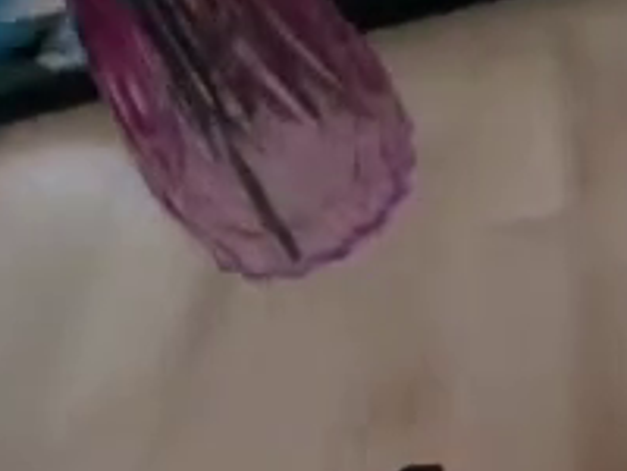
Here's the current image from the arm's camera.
the spot at pixel (133, 221) z distance from camera: 444 millimeters
farther one between the spot at pixel (619, 350) and the spot at pixel (54, 36): The spot at pixel (54, 36)
the spot at pixel (459, 394) or the spot at pixel (421, 221) in front: The spot at pixel (459, 394)
real distance the spot at pixel (421, 221) to the spot at pixel (619, 350): 104 millimeters
true distance the spot at pixel (133, 221) to the spot at pixel (531, 227): 177 millimeters
camera depth of the spot at pixel (531, 227): 344 millimeters
lens-to-spot at pixel (443, 359) distance: 312 millimeters
